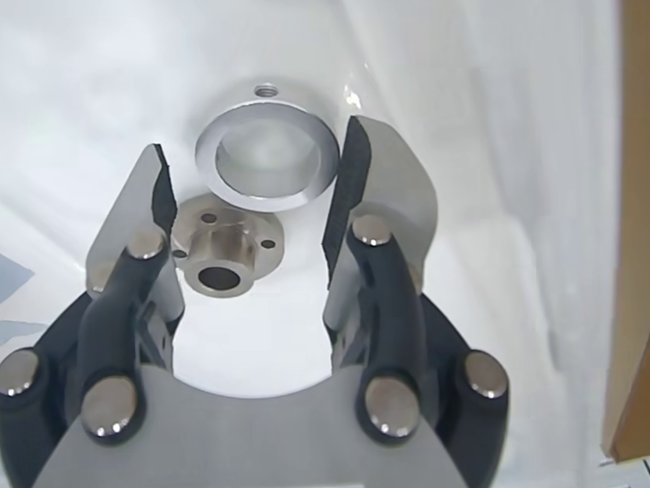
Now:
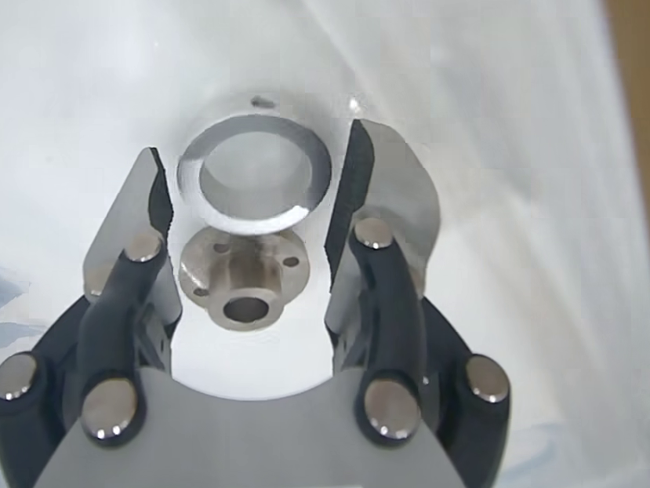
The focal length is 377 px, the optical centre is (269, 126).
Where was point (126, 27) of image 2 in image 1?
[141, 17]
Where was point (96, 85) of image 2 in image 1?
[108, 76]
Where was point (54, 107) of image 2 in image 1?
[65, 98]
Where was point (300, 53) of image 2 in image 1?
[312, 46]
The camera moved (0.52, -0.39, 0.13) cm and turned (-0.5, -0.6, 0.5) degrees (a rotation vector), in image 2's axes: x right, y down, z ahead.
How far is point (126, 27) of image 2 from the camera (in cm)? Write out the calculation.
Same point in image 1: (141, 17)
Lens distortion: small
With the camera's turn undone = (141, 17) rotated by (0.5, 0.6, -0.5) degrees = (144, 15)
Shift in x = 144 - 126 = 18 px
Pixels from centre = 144 - 269 = -125 px
Depth = (focal length * move right - pixels from centre * move ahead) / shift = (377 * 0.52 - (-125) * 0.13) / 18 = (196.04 - (-16.25)) / 18 = 212.29 / 18 = 11.8 cm
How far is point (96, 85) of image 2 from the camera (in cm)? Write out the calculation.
Same point in image 1: (108, 76)
Lens distortion: small
With the camera's turn undone = (108, 76) rotated by (0.5, 0.6, -0.5) degrees = (112, 74)
Shift in x = 112 - 96 = 16 px
Pixels from centre = 112 - 269 = -157 px
Depth = (focal length * move right - pixels from centre * move ahead) / shift = (377 * 0.52 - (-157) * 0.13) / 16 = (196.04 - (-20.41)) / 16 = 216.45 / 16 = 13.5 cm
